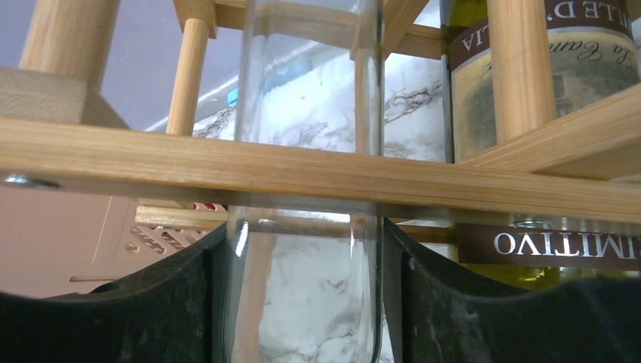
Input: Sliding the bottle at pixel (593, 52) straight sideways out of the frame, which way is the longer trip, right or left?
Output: left
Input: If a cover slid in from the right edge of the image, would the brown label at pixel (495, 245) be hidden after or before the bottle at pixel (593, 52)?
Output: after
